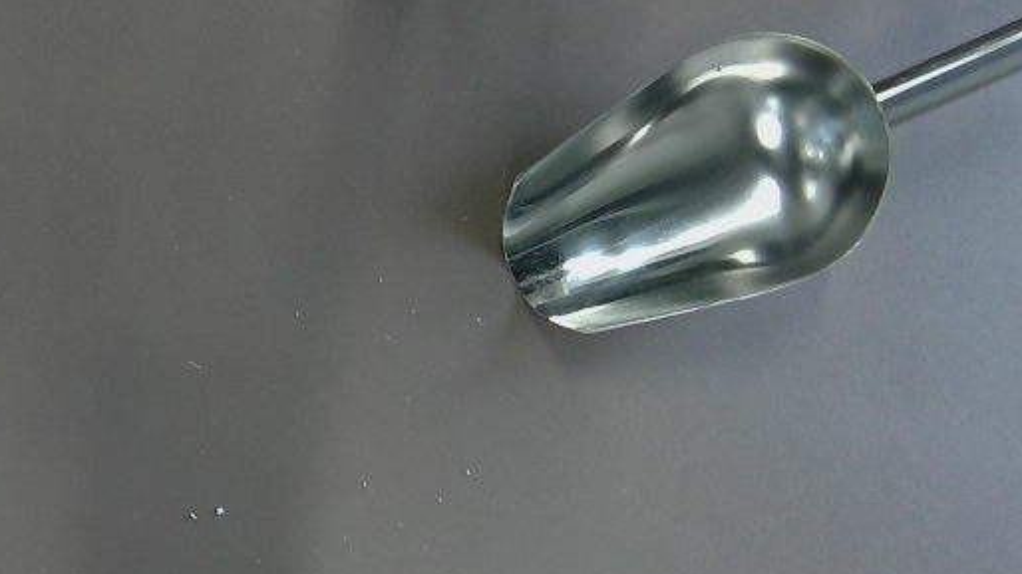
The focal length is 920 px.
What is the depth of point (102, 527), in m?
0.375
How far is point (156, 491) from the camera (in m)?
0.377
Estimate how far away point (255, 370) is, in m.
0.381
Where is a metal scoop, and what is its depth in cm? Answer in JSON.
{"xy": [734, 175], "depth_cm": 36.1}
